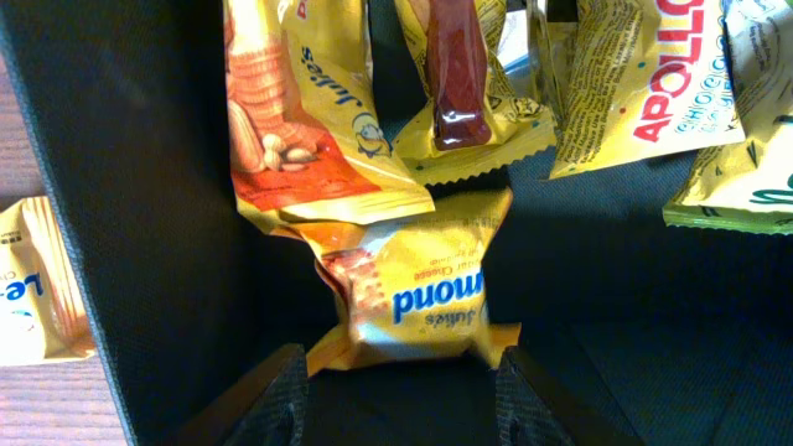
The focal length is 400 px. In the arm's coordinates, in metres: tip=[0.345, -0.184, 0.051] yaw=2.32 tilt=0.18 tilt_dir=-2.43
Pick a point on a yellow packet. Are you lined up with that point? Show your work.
Yellow packet: pixel (45, 336)
Where the gripper would land: (395, 315)
Gap right in the image ≈ -0.126 m
Gap up in the image ≈ -0.021 m
Image right, in the arm's axes = (cos(yaw), sin(yaw)) = (cos(2.32), sin(2.32)) = (-0.681, 0.732)
Image up, in the arm's axes = (-sin(yaw), cos(yaw)) = (-0.732, -0.681)
Move = gap right · image right + gap up · image up = -0.126 · (-0.681, 0.732) + (-0.021) · (-0.732, -0.681) = (0.101, -0.078) m
Target = tip + move = (0.345, -0.184) + (0.101, -0.078) = (0.446, -0.262) m
Length of the move = √(0.101² + (-0.078)²) = 0.128 m
Lined up (within 0.02 m)? 0.128 ≥ 0.02, so no
